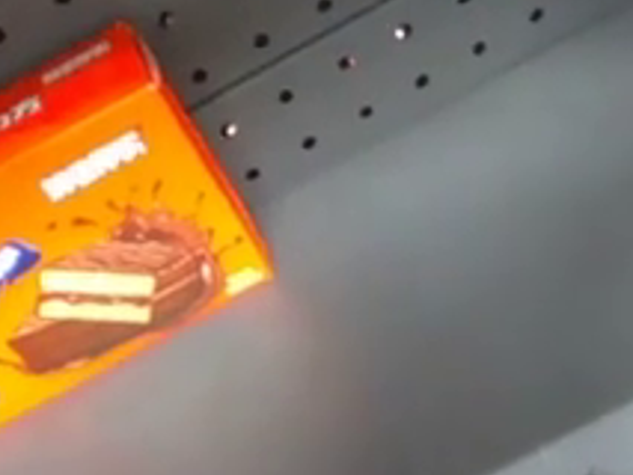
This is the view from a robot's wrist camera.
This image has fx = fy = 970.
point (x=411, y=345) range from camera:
334mm
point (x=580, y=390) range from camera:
305mm
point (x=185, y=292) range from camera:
359mm
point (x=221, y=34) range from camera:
350mm
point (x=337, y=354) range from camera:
341mm
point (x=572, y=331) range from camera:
320mm
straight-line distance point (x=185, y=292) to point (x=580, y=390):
141mm
